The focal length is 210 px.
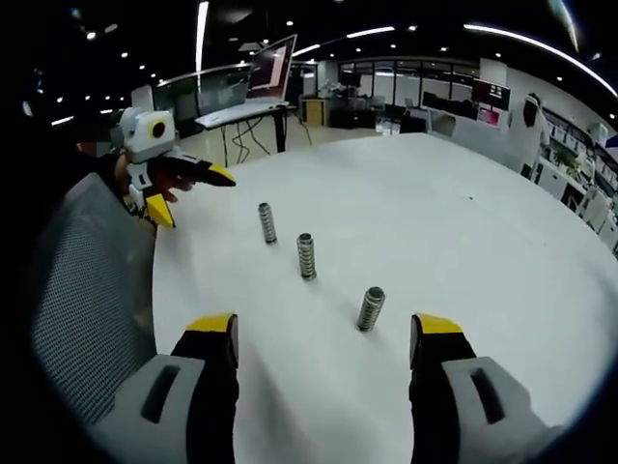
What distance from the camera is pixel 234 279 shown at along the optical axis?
22.4cm

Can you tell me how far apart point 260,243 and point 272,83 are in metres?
0.584

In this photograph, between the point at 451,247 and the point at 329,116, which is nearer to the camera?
the point at 451,247

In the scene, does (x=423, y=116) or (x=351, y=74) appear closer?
(x=423, y=116)

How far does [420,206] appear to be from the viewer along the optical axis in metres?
0.341

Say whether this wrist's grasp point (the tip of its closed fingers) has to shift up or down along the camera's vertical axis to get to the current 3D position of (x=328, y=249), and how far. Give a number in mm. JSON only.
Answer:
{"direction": "up", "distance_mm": 37}

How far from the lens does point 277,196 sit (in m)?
0.382

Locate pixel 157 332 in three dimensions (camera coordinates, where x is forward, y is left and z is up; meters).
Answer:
(0.158, 0.180, -0.116)

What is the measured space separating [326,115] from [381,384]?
5.174m

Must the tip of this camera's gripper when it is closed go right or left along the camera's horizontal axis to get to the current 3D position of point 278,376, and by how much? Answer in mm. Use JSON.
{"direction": "left", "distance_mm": 36}

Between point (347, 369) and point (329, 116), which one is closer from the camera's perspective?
point (347, 369)

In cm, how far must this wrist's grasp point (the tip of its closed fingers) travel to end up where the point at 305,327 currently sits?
6.1

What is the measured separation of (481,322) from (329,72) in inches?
248.94

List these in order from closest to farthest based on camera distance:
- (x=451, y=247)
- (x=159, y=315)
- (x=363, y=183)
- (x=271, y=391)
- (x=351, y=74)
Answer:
(x=271, y=391), (x=159, y=315), (x=451, y=247), (x=363, y=183), (x=351, y=74)

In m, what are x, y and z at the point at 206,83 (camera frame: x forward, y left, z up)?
(3.549, 2.740, 3.633)

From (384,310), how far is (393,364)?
0.058 meters

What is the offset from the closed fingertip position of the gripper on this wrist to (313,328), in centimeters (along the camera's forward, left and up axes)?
(5.0, 0.7, -2.9)

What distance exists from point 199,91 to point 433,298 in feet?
18.900

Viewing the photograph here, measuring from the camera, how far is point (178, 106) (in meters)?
3.554

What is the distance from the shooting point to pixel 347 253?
0.831 feet

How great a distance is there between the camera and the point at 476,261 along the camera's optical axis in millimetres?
223

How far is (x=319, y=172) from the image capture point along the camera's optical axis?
0.468 meters

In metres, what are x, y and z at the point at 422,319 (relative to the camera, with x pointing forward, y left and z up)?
(0.071, -0.044, -0.037)

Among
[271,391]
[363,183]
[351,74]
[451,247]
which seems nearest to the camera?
[271,391]

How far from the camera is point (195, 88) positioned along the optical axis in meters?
3.506

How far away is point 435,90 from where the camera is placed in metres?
3.253

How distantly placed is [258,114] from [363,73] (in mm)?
5517
